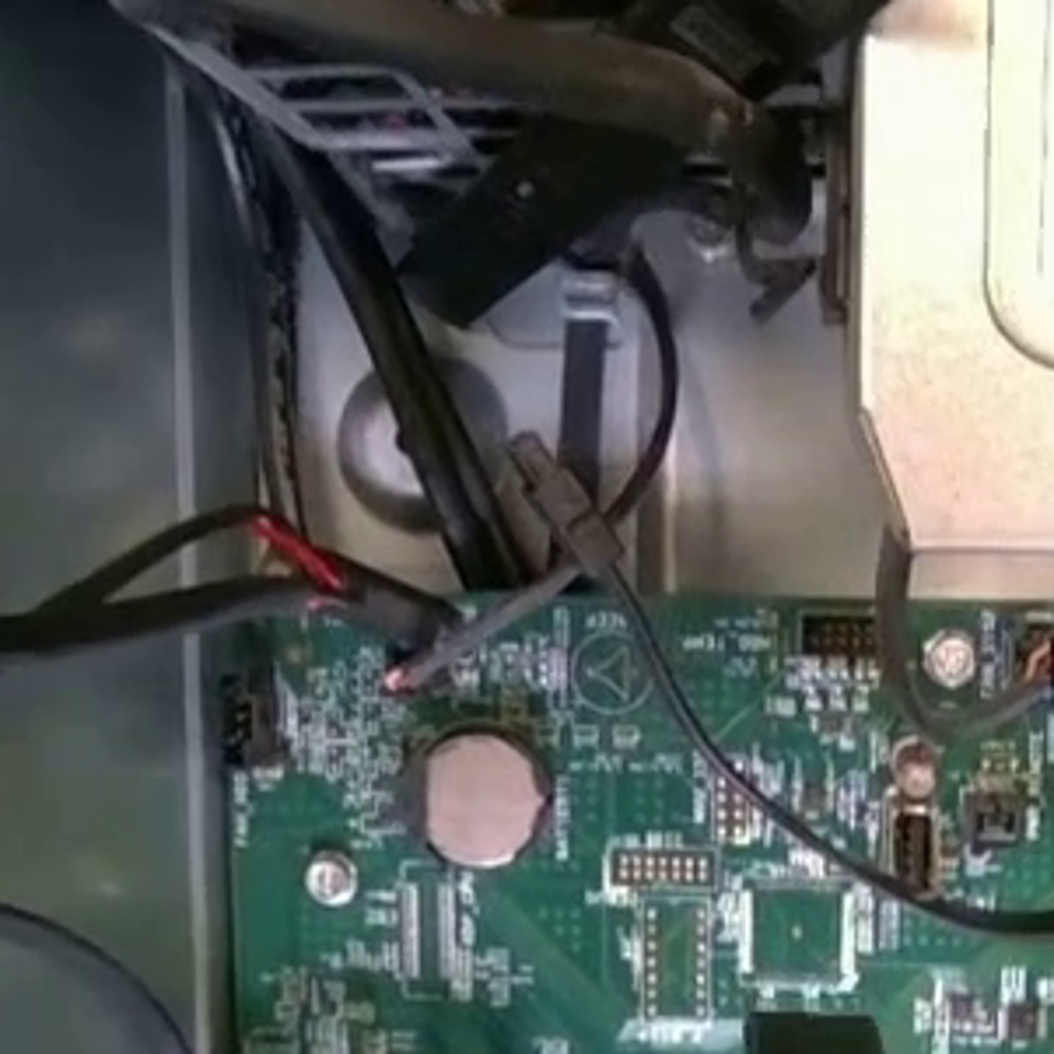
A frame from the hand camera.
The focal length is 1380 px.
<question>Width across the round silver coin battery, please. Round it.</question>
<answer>2 centimetres</answer>
